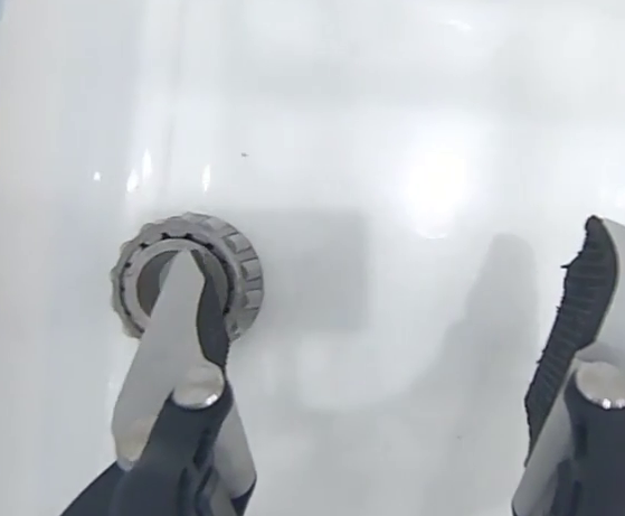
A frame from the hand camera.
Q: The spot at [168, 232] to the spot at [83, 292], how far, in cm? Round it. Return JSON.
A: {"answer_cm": 4}
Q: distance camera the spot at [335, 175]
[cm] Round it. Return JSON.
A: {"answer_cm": 15}
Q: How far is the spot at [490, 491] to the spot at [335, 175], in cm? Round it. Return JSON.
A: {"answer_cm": 10}
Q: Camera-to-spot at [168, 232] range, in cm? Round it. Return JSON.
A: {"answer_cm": 14}
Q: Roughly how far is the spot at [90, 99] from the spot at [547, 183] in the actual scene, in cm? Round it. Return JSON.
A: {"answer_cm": 13}
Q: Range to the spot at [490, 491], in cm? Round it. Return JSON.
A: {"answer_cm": 15}
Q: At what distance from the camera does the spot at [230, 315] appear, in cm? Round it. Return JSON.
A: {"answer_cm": 14}
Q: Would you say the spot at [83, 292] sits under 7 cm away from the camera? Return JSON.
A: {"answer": false}
